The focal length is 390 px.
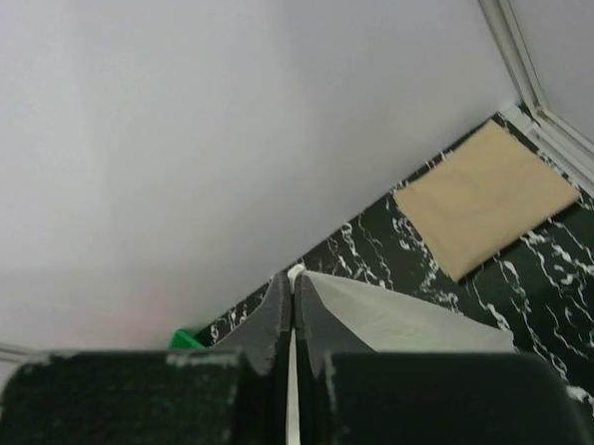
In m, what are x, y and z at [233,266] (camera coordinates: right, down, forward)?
(-0.147, 0.102, 0.899)

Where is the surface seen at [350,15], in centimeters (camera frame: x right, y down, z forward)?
(7.7, -29.5, 56.1)

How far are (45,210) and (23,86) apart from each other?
0.23 m

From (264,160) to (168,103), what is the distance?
18.9 cm

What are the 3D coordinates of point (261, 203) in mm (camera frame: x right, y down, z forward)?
(-71, -38, 776)

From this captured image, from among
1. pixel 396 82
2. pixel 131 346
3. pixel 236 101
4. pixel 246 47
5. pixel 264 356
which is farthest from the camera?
pixel 131 346

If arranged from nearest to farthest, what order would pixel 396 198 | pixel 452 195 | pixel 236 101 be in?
pixel 236 101 < pixel 452 195 < pixel 396 198

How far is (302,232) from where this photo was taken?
2.864 feet

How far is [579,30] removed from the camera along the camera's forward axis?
447 mm

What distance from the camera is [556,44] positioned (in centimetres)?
51.6

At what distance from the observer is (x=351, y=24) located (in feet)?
1.87

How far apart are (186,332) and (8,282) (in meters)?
0.43

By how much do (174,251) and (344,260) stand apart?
1.179 ft

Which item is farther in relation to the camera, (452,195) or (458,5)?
(452,195)

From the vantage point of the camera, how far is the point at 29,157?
1.947ft

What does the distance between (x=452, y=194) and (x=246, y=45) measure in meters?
0.43

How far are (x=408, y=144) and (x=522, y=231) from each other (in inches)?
10.36

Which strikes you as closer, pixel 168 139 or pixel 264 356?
pixel 264 356

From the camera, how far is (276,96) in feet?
2.04

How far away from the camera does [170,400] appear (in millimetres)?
31

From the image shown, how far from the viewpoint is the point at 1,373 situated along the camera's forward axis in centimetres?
88.0

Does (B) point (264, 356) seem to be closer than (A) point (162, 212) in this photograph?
Yes

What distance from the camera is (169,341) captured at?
3.490 ft
